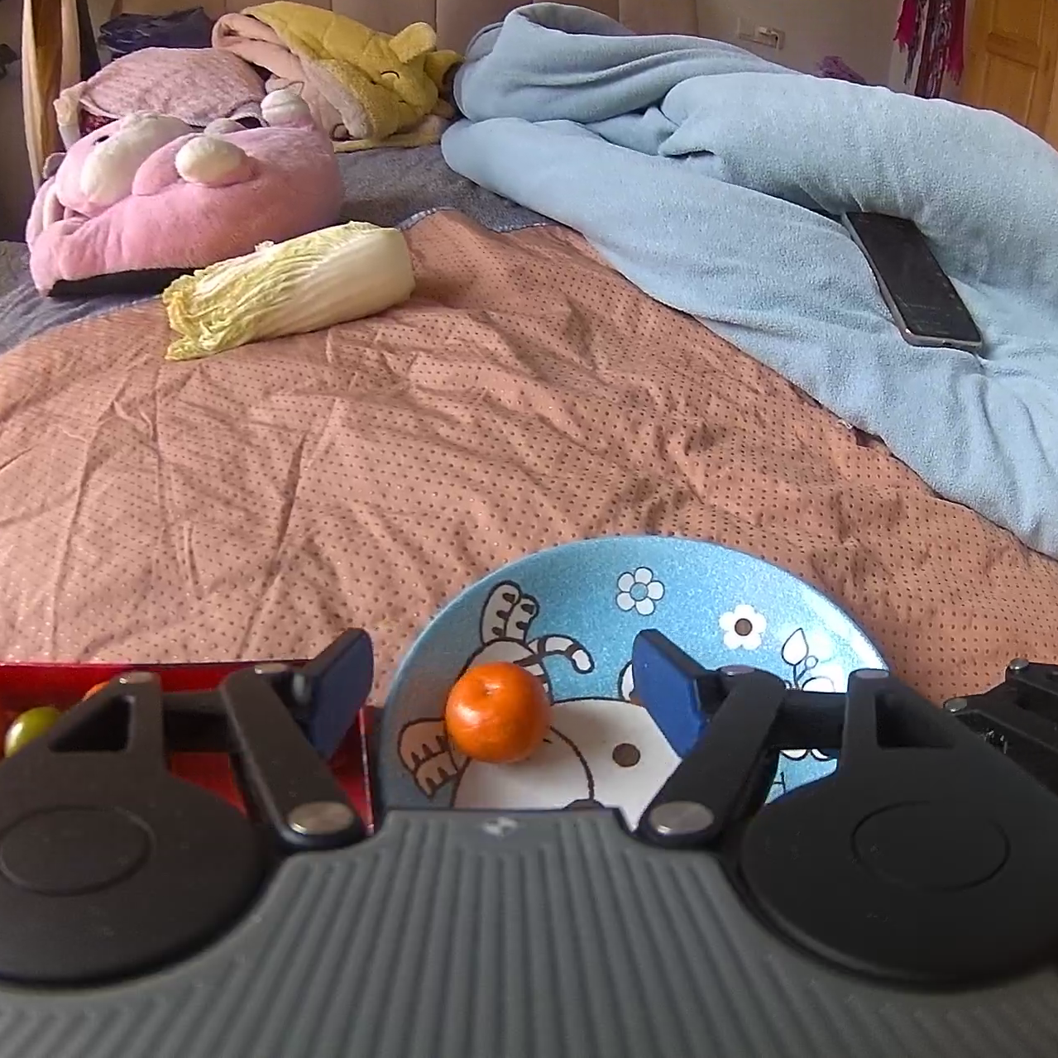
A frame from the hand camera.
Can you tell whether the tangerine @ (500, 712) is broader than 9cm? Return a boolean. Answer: False
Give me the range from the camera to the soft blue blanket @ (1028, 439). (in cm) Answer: The soft blue blanket @ (1028, 439) sits about 28.8cm away.
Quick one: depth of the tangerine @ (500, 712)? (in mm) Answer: About 208mm from the camera.
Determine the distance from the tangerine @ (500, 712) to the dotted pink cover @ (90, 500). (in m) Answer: About 0.284m, straight-line.
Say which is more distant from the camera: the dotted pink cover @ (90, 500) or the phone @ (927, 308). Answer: The phone, it's more distant.
